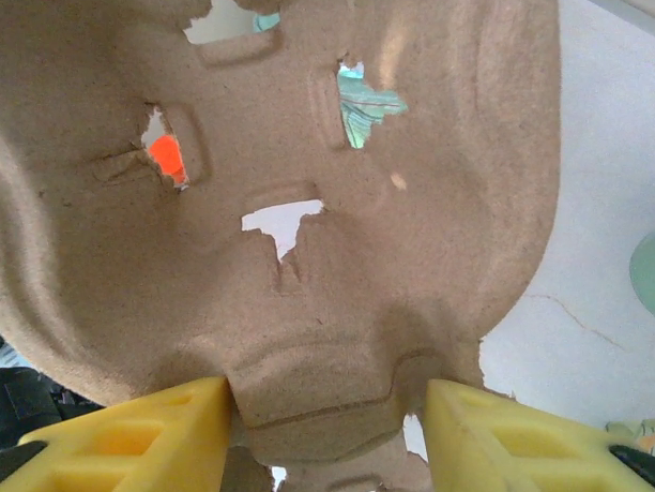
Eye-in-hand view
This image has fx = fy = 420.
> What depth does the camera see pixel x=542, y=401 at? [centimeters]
Maybe 35.6 cm.
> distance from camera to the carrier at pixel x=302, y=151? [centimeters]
About 9.3 cm from the camera.
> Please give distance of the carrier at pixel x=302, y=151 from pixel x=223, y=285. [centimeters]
I get 3.4 cm.
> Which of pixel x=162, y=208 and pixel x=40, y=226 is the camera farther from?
Pixel x=162, y=208.
